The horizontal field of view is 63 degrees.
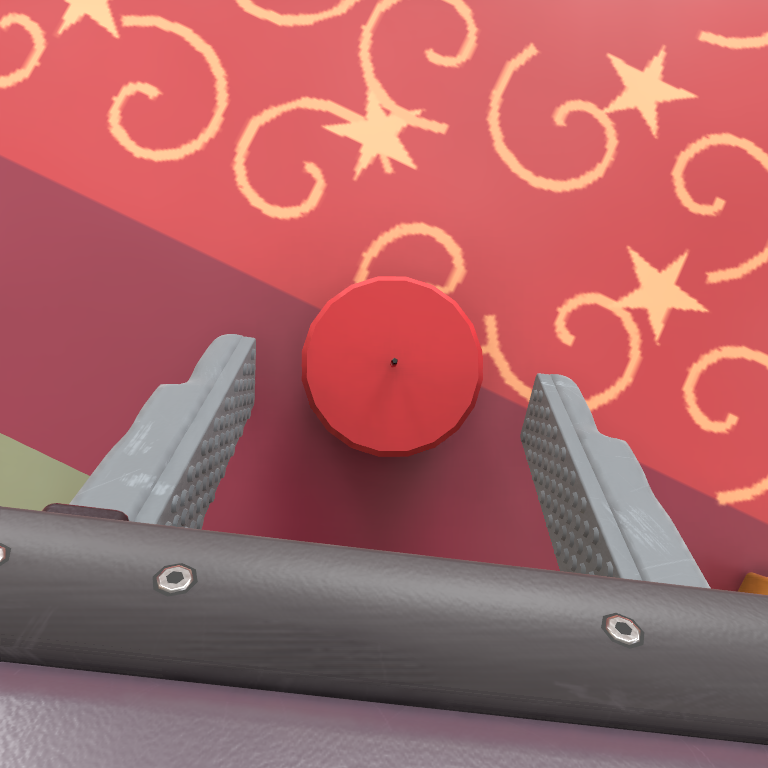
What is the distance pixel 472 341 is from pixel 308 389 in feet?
0.146

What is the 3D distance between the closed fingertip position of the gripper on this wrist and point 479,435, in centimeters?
5.8

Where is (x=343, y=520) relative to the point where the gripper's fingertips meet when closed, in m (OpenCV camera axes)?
(-0.016, 0.044, 0.043)

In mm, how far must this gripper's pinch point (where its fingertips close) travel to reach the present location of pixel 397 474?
53

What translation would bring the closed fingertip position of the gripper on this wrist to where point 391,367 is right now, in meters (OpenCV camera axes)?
(0.000, -0.005, -0.003)

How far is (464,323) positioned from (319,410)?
0.145 ft

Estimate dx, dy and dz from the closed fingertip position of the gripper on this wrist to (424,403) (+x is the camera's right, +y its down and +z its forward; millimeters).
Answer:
(8, 4, -3)

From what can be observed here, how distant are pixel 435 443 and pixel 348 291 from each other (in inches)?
1.79

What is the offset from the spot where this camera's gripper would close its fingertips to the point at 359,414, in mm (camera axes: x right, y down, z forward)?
(-9, 7, -4)

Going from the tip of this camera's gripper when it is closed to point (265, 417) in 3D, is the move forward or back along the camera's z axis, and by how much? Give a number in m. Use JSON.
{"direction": "forward", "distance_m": 0.044}

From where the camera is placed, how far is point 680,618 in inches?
2.87

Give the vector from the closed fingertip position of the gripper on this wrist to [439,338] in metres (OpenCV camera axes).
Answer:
(0.012, -0.013, -0.001)

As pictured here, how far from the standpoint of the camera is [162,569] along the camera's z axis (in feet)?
0.229

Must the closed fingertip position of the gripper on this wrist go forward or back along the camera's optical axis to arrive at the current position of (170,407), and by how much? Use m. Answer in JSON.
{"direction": "back", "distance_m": 0.041}

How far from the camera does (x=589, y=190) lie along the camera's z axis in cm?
22.0

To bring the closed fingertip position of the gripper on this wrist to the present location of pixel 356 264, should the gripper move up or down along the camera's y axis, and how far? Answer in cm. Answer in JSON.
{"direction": "up", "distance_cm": 4.2}

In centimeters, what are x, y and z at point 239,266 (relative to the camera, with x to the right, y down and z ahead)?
(-4.9, -4.0, 21.2)

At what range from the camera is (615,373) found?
215 mm

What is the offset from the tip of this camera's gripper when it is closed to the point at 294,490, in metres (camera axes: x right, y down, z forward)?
(-0.032, 0.034, 0.043)

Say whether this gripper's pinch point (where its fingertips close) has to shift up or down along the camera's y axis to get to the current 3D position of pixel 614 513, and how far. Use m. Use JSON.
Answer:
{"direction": "down", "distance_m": 0.022}
